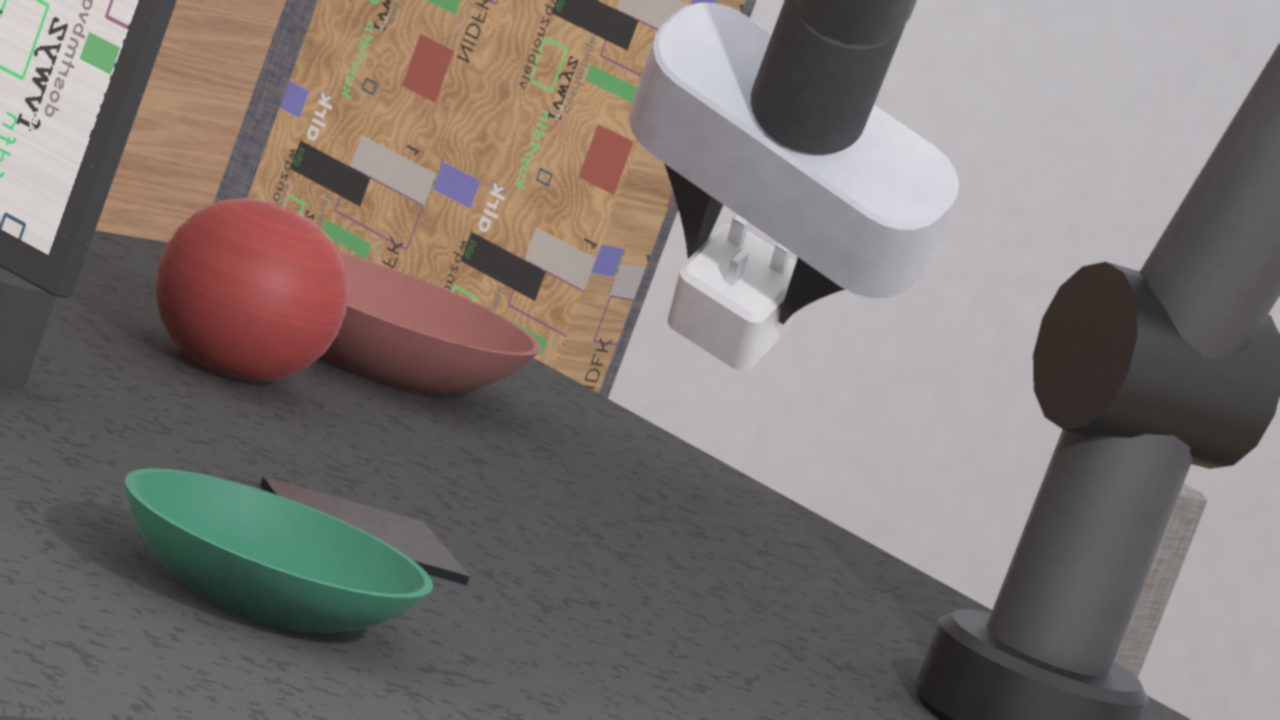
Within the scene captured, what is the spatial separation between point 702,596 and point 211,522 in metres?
0.297

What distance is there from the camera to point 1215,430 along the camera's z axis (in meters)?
2.132

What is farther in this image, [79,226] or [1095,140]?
[1095,140]

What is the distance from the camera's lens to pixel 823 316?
20.850 feet

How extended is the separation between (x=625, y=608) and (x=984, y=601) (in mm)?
3920

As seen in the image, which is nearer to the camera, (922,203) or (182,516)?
(182,516)

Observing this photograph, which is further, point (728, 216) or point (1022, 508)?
point (728, 216)

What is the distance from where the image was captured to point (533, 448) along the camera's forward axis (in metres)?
2.372

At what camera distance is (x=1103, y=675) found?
215.8cm

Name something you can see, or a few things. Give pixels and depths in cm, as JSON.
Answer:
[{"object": "bowl", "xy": [422, 334], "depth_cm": 234.8}]

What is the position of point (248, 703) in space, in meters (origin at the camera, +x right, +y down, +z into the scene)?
(-0.124, 0.109, 1.807)

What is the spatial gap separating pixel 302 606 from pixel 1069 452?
14.73 inches

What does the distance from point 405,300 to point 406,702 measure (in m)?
0.600

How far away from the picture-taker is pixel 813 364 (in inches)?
250.11

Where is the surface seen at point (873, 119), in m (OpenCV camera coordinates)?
(0.095, -0.098, 2.326)

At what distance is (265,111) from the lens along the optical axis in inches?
171.01

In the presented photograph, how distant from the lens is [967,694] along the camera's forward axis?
7.010 ft

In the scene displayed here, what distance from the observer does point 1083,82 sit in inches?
239.06
